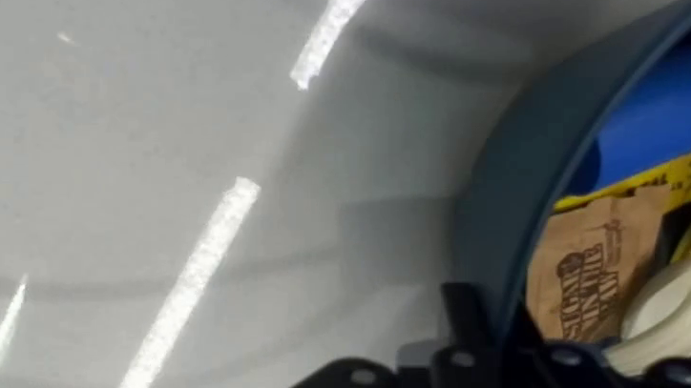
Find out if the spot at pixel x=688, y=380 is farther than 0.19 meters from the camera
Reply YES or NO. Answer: NO
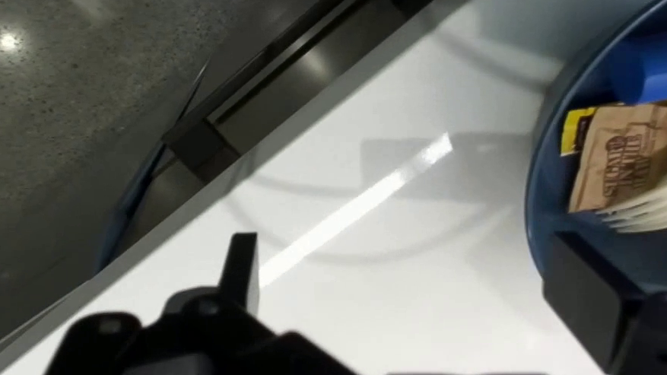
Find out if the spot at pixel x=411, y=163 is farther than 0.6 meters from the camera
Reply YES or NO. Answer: NO
